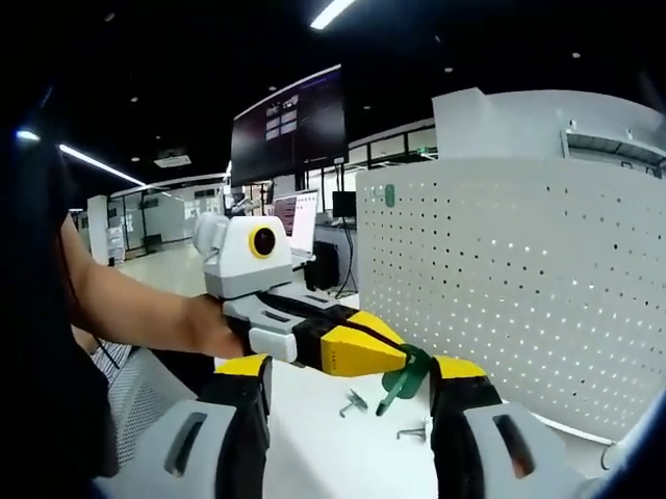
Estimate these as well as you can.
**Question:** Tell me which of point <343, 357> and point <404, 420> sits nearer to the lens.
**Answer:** point <343, 357>

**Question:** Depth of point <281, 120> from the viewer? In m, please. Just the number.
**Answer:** 0.646

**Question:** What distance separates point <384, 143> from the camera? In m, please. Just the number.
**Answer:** 4.084

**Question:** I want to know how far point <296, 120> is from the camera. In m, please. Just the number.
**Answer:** 0.614

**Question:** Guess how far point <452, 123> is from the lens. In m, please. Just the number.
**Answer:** 2.269

